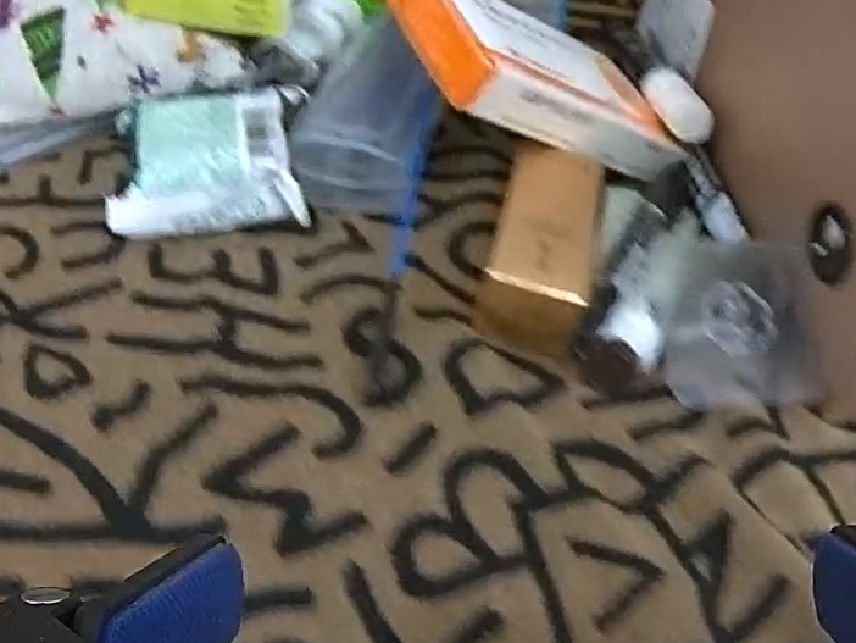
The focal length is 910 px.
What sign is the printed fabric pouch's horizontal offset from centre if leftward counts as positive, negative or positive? Positive.
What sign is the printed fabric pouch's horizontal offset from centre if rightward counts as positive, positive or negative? Negative.
